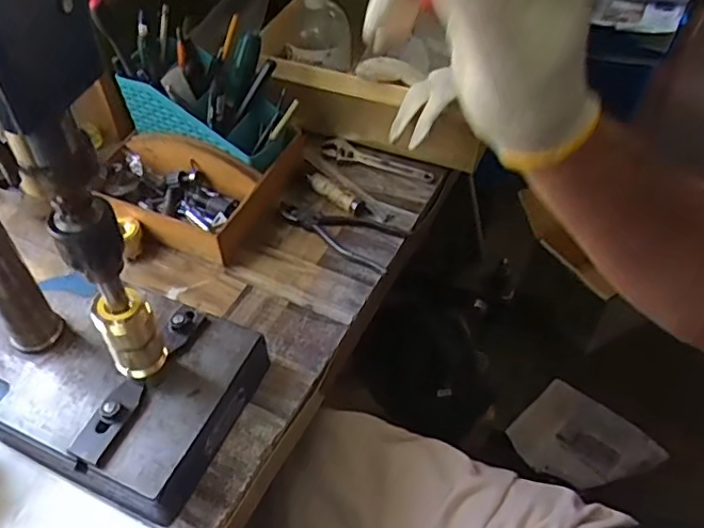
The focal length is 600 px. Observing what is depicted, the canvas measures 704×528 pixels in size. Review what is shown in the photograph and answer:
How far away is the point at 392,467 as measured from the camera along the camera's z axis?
2.088 feet

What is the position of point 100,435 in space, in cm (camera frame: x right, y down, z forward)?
(-19.9, 13.6, 45.3)

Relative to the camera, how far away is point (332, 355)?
0.58 meters

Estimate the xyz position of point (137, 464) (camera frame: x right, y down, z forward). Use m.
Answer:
(-0.167, 0.156, 0.445)

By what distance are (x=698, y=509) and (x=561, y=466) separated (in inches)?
9.69

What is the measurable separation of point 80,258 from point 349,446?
0.39 meters

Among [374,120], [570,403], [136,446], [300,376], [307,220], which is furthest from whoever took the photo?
[570,403]

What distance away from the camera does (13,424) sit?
0.47m

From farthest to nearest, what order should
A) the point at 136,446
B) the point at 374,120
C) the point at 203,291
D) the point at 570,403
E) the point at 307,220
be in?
the point at 570,403 > the point at 374,120 > the point at 307,220 > the point at 203,291 > the point at 136,446

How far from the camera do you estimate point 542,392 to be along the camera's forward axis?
1.37 meters

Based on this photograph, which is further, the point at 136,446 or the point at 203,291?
the point at 203,291

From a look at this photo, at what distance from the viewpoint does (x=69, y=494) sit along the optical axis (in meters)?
0.47

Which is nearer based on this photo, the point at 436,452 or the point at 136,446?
the point at 136,446

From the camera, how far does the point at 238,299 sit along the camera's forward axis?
62.8cm

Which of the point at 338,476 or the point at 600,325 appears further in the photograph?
the point at 600,325

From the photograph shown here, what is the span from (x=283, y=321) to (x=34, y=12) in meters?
0.39

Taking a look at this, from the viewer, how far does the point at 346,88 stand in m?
0.73

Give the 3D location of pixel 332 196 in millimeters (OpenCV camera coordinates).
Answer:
(-24, -77, 708)

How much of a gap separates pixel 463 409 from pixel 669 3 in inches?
60.92

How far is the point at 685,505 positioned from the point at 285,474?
2.937 ft

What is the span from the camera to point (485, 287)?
3.747ft

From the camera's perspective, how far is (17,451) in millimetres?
492

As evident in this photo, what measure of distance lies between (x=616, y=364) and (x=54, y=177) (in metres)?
1.30
